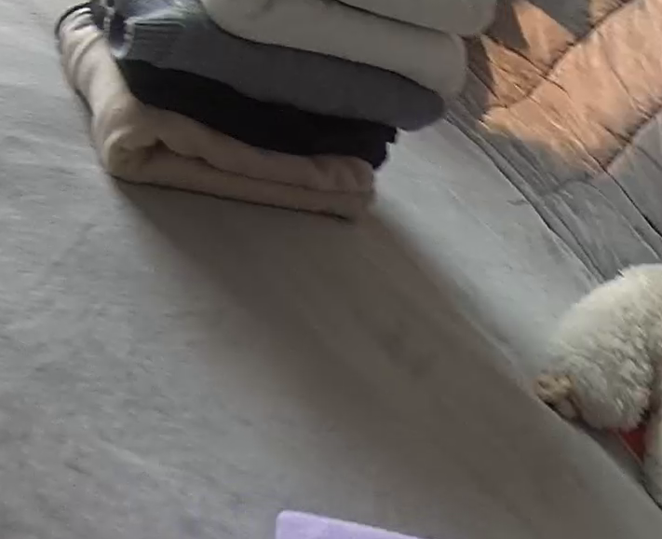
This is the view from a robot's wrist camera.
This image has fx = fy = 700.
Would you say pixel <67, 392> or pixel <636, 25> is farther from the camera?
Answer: Pixel <636, 25>.
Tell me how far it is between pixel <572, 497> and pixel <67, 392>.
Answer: 27.7 cm.
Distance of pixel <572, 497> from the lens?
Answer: 36.1 cm.
